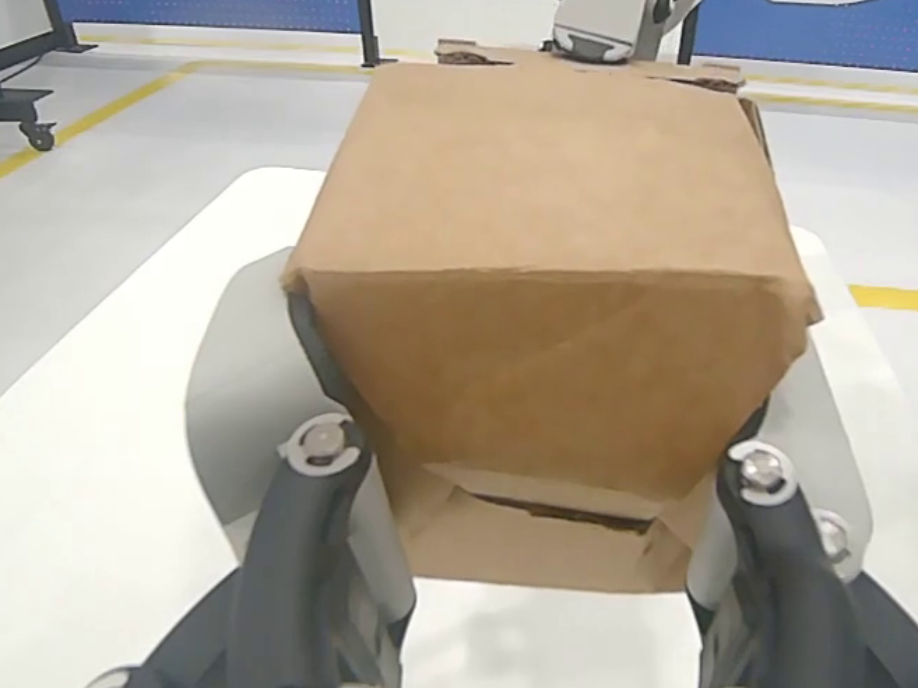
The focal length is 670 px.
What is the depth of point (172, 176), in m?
2.04
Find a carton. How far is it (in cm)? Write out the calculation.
Location: (545, 259)
Edge pixels: (311, 299), (803, 347)
Span in the image = sqrt((803 - 311)^2 + (347 - 299)^2) = 494 px
Actual span: about 6.8 cm
Distance from the camera = focal length * actual span / span in the image = 670 * 6.8 / 494 = 9.2 cm
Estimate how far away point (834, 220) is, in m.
2.01
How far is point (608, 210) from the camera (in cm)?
9.5
